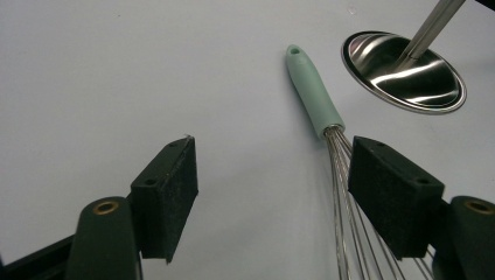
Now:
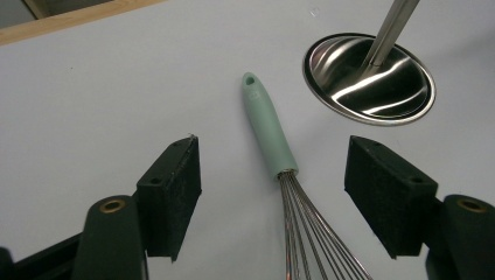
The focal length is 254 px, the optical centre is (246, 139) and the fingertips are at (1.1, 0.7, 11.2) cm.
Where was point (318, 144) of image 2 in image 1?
[356, 117]
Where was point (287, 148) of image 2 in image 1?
[333, 107]
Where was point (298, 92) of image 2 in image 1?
[337, 72]
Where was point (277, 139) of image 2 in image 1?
[322, 98]
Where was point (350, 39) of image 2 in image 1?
[386, 35]
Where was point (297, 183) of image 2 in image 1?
[344, 139]
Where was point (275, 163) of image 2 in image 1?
[321, 119]
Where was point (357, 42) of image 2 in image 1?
[393, 39]
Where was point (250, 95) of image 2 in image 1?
[296, 60]
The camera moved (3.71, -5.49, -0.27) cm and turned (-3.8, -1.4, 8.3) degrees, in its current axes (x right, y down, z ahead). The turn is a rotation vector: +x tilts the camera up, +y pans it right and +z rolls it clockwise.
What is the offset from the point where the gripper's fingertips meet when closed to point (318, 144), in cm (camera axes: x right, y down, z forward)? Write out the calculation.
In image 1: (356, 117)
Lens distortion: small
Without the rotation = (356, 117) rotated by (3.8, 1.4, -8.3) degrees = (359, 83)
Disparity in y = 83 - 144 = -61 px
Pixels from centre = 83 - 139 = -56 px
Depth = (focal length · move down - pixels from centre · move ahead) / disparity = (254 · (-5.49) - (-56) · (-0.27)) / (-61) = (-1394.46 - 15.12) / (-61) = -1409.58 / (-61) = 23.1 cm
Right of the camera = (x - centre x) · depth / focal length = (318 - 246) · 23.1 / 254 = 6.5 cm
Down from the camera = (y - centre y) · depth / focal length = (144 - 139) · 23.1 / 254 = 0.5 cm
From the fingertips = (right, down, depth) - fingertips = (6.5, 0.5, 23.1) - (1.1, 0.7, 11.2) = (5.4, -0.2, 11.9) cm
Would closing now pinch that exact spot? no
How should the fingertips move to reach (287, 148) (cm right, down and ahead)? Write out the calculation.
In image 1: (333, 107)
Lens distortion: small
Without the rotation = (333, 107) rotated by (3.8, 1.4, -8.3) degrees = (334, 76)
Disparity in y = 76 - 148 = -72 px
Pixels from centre = 76 - 139 = -63 px
Depth = (focal length · move down - pixels from centre · move ahead) / disparity = (254 · (-5.49) - (-63) · (-0.27)) / (-72) = (-1394.46 - 17.01) / (-72) = -1411.47 / (-72) = 19.6 cm
Right of the camera = (x - centre x) · depth / focal length = (287 - 246) · 19.6 / 254 = 3.2 cm
Down from the camera = (y - centre y) · depth / focal length = (148 - 139) · 19.6 / 254 = 0.7 cm
From the fingertips = (right, down, depth) - fingertips = (3.2, 0.7, 19.6) - (1.1, 0.7, 11.2) = (2.1, 0.0, 8.4) cm
Would closing now pinch that exact spot? no
